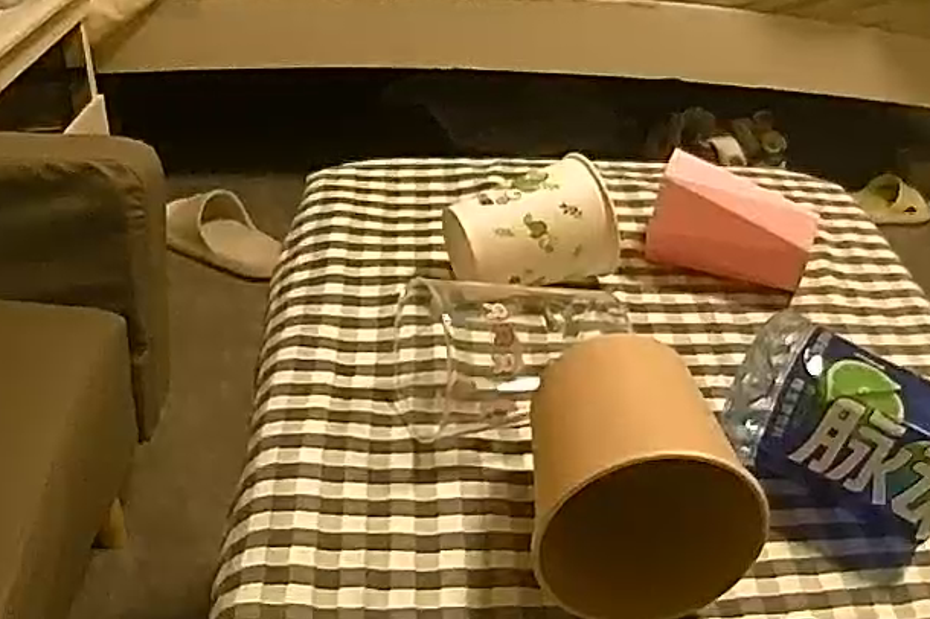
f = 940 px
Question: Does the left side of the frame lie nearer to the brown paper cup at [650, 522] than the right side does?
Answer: no

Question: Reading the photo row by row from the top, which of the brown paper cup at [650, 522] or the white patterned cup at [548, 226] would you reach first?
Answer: the white patterned cup

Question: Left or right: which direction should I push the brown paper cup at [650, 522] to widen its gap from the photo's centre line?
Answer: right

